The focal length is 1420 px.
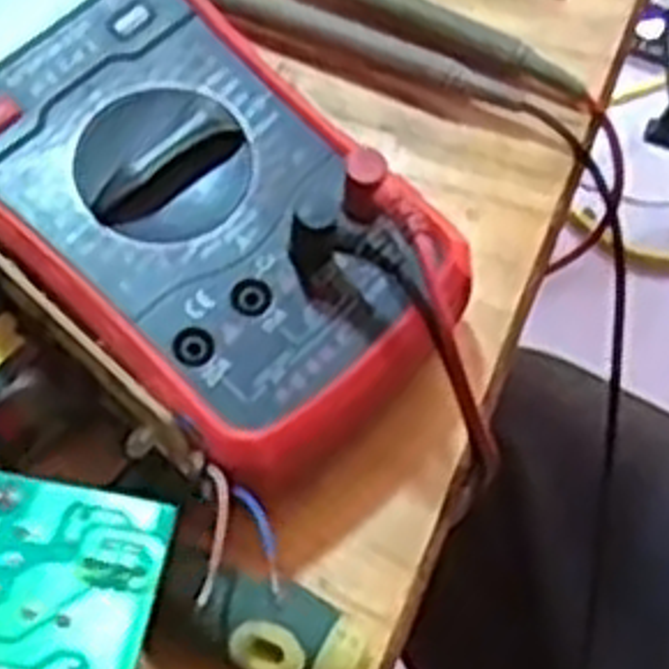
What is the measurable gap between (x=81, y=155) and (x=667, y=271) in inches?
28.70

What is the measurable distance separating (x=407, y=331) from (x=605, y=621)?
0.657ft

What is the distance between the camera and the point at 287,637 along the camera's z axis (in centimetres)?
32.4

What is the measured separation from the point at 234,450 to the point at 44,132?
97 millimetres

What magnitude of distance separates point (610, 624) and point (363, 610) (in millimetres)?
175

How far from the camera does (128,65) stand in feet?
1.216

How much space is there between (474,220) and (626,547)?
6.45 inches

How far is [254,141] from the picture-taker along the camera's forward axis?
0.365 metres

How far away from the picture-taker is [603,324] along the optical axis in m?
1.024

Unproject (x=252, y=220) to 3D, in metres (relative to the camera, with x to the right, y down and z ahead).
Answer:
(-0.020, -0.029, 0.355)

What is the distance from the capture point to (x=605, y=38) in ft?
1.403

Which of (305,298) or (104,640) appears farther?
(305,298)

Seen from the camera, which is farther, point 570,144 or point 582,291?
point 582,291

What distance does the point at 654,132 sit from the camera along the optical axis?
96.8 centimetres

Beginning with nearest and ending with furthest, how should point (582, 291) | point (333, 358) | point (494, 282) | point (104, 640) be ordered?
1. point (104, 640)
2. point (333, 358)
3. point (494, 282)
4. point (582, 291)

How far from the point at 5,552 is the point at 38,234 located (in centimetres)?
8.1

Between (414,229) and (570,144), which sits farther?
(570,144)

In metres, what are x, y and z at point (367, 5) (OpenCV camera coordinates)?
(0.010, -0.100, 0.427)

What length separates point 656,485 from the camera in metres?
0.529

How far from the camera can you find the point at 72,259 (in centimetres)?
34.8

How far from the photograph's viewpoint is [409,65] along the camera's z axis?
0.418m

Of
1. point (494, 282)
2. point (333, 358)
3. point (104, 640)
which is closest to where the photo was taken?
point (104, 640)

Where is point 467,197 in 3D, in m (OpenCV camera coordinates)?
(0.038, -0.039, 0.406)
